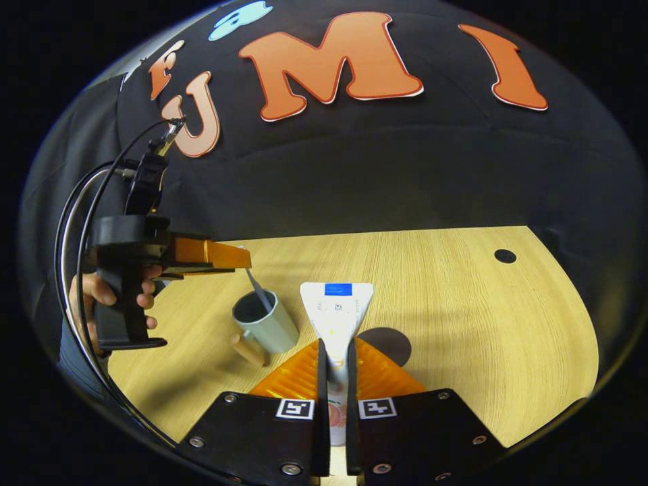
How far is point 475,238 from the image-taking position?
0.46 m

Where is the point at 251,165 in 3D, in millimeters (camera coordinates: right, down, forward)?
(-211, -254, 566)

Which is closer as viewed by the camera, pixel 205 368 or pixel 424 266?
pixel 205 368

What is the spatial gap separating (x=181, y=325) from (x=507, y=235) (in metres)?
0.89

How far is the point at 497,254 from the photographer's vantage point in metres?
0.38

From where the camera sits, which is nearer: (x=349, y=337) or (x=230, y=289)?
(x=349, y=337)

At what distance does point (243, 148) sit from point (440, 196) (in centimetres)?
55.2

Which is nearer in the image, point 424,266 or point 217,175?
point 424,266

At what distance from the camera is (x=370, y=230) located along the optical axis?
0.61 metres

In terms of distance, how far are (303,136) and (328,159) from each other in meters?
0.10

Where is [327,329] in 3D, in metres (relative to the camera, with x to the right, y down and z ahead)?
(0.002, 0.065, 0.133)

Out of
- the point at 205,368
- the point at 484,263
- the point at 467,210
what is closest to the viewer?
the point at 205,368

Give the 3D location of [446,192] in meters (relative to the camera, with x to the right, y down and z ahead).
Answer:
(0.300, -0.145, 0.459)

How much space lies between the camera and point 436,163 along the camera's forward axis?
42.2 cm

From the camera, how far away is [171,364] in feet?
1.01

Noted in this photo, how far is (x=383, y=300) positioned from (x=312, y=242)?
0.33m

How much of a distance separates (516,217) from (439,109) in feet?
1.28

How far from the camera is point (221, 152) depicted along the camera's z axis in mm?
556

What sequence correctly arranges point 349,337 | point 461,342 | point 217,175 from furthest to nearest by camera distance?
1. point 217,175
2. point 461,342
3. point 349,337

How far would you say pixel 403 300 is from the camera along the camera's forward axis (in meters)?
0.36

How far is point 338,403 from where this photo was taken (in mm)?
101

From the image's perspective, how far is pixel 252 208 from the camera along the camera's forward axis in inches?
26.26

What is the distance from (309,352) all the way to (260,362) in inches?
8.79
